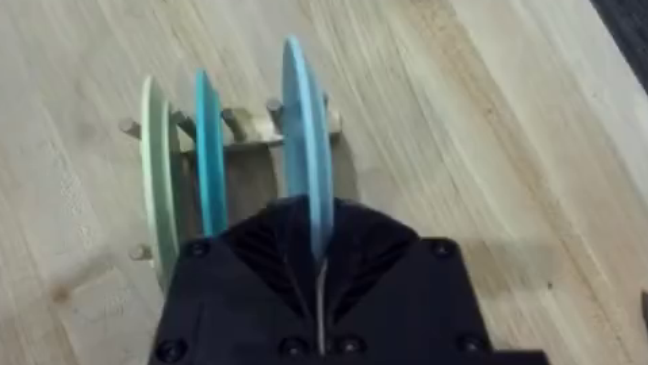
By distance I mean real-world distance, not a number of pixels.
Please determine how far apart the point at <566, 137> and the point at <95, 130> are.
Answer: Straight line: 12.2 inches.
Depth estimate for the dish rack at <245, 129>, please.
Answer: Roughly 12.3 inches from the viewpoint.
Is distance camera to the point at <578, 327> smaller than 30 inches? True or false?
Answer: True
